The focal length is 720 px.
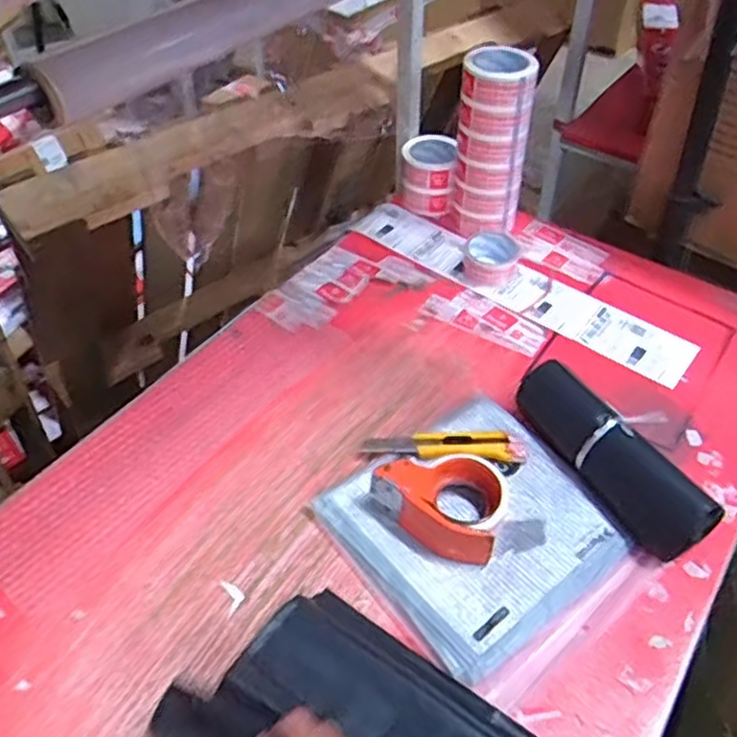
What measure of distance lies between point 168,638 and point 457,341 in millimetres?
523

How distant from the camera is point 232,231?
4.597 feet

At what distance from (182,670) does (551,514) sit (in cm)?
41.3

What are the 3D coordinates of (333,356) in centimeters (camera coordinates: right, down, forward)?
(-4.8, -1.9, 101.7)

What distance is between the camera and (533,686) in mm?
699

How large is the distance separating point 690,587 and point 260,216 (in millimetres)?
1000

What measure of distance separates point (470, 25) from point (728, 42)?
1.631ft

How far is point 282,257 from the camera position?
1.592m

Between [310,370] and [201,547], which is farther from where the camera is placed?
[310,370]

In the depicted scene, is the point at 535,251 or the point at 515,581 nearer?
the point at 515,581

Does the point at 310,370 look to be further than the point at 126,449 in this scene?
Yes

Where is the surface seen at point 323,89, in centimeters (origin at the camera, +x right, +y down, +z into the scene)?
(-6.9, -43.2, 109.2)

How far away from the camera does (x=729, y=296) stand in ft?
3.488

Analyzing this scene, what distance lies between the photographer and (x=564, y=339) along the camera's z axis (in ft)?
3.401

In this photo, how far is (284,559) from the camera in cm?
80.5

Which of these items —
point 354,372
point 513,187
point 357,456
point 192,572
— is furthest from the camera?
point 513,187

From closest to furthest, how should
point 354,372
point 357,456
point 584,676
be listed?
point 584,676, point 357,456, point 354,372

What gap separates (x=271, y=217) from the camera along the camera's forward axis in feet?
4.707

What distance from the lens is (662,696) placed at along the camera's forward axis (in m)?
0.699

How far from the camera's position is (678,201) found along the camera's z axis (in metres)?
1.101

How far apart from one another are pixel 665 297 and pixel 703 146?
231 mm

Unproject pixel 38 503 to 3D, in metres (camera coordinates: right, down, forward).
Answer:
(-0.369, 0.150, 0.849)

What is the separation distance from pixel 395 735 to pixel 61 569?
391 mm
